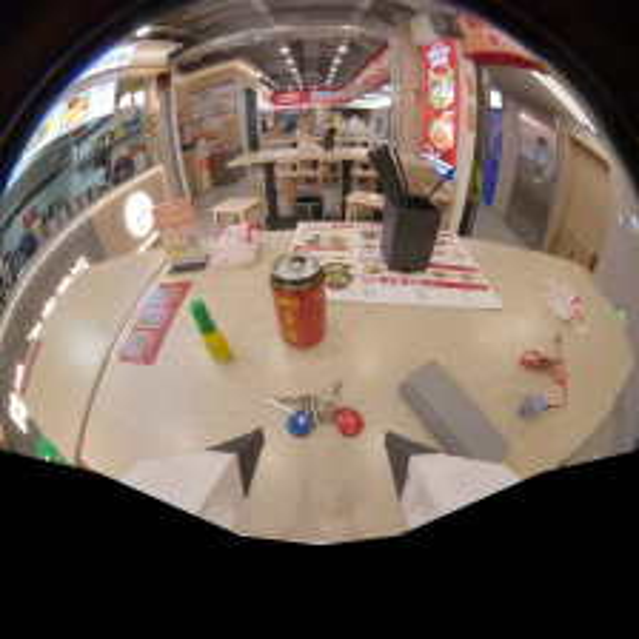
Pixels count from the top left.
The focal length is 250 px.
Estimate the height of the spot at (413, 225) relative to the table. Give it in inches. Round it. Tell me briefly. It's 4 inches up.
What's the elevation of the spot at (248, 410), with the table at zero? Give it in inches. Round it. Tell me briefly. It's 0 inches up.
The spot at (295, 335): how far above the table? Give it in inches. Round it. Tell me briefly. Its height is 1 inch.
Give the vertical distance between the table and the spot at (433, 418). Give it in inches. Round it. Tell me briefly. It's 1 inch up.
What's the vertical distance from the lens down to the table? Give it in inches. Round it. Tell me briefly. The camera is at 10 inches.
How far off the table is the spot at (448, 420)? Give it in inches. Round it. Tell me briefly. It's 1 inch up.
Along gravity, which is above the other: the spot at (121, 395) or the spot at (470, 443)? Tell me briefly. It's the spot at (470, 443).
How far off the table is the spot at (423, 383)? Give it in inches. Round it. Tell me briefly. Its height is 1 inch.
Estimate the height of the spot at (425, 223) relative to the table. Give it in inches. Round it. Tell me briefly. Its height is 4 inches.
